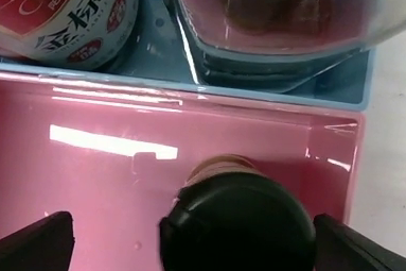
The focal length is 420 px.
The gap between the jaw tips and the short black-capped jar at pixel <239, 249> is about 0.045 m.
